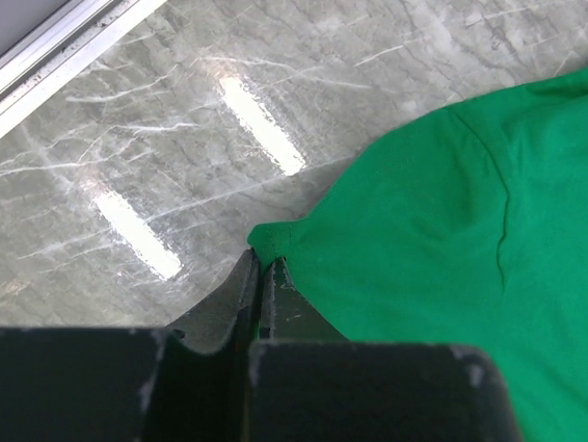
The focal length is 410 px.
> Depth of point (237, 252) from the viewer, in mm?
237
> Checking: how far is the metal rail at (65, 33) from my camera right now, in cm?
21.3
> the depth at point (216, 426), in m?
0.061
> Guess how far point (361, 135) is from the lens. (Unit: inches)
9.4
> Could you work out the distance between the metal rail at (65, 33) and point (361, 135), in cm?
17.3
